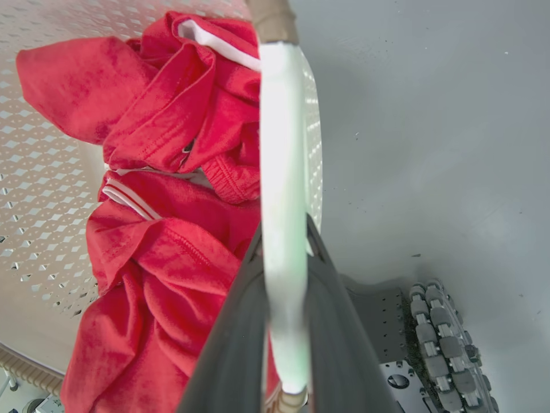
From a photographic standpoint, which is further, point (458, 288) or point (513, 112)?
point (458, 288)

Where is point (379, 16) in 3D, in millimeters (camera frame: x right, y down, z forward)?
(131, -238, 346)

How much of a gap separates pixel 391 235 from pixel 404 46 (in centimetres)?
26.2

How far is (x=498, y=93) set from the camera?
330 mm

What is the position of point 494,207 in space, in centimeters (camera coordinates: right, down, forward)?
(29.8, 0.2, 37.4)

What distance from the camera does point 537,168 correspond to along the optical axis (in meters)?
0.342

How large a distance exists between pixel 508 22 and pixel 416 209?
24.8cm

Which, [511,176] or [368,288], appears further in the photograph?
[368,288]

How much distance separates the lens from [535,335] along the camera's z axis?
41.2 cm

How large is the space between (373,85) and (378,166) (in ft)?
0.360

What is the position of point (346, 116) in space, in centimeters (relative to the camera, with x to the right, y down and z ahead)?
(10.1, -12.8, 39.8)

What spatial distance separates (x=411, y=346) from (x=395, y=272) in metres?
0.109

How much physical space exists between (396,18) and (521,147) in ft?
0.741

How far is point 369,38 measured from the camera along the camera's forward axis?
0.357 metres

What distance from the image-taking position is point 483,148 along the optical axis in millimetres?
355

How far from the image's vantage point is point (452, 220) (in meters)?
0.398

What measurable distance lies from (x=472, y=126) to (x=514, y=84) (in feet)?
0.205

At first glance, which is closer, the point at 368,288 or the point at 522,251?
the point at 522,251

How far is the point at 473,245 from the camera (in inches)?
15.73

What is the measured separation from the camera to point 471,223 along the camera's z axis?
1.281 ft

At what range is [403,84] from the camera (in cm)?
36.1
